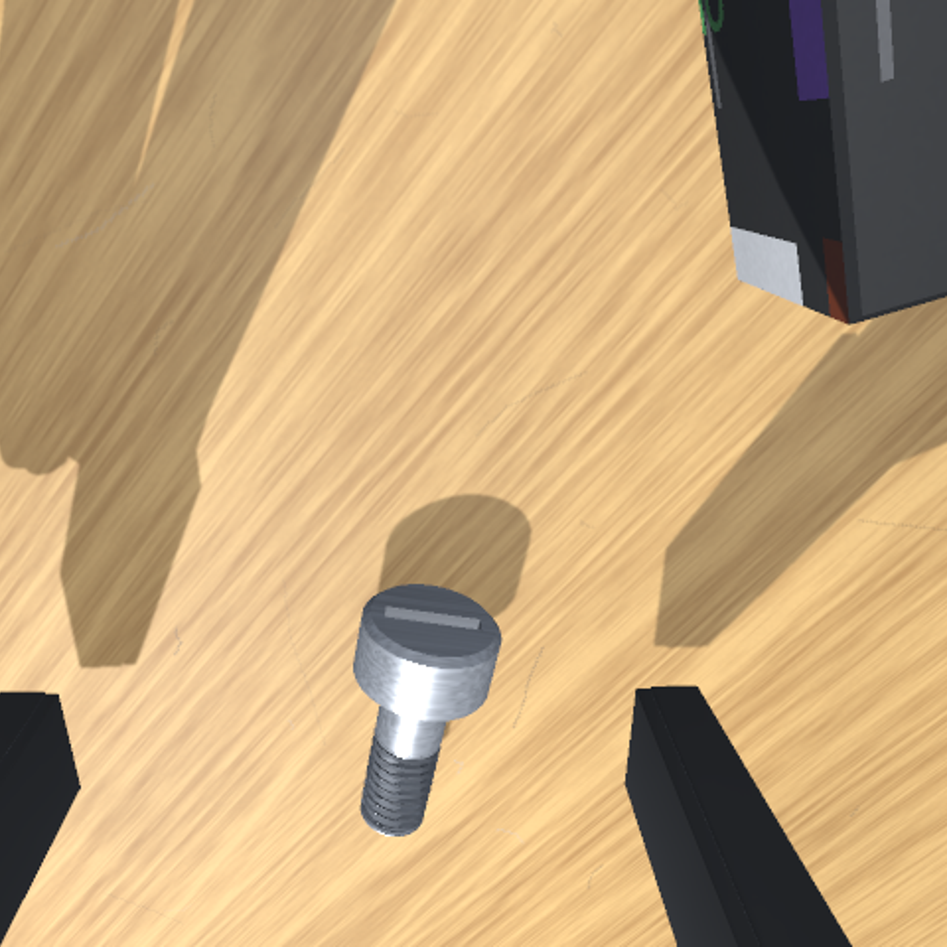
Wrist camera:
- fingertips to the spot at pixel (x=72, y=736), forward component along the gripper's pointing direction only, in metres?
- Roughly 0.014 metres ahead of the tips.
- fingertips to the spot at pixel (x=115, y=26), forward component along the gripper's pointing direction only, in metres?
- Roughly 0.015 metres ahead of the tips.
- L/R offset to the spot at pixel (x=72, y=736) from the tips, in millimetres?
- It's 45 millimetres left.
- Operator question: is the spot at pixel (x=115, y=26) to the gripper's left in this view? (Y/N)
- Y
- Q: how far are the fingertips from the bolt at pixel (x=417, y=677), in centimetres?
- That's about 1.6 centimetres.
